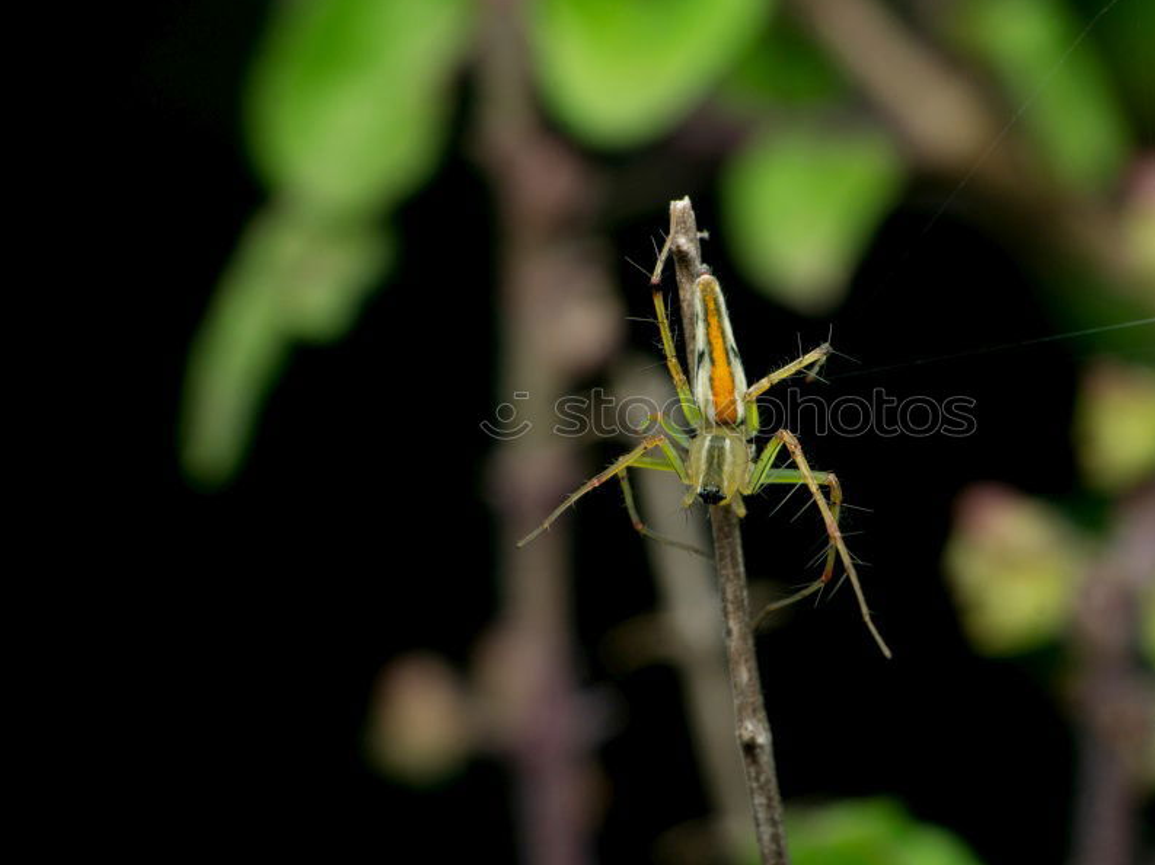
object width the spider (centimetres) ... 1.4
the blurred green leaf at pixel (267, 324) width, estimated (centimetres) ... 0.7
estimated 3D distance, the spider at pixel (726, 439) to the blurred green leaf at pixel (267, 324) (centimetres) ... 5.0
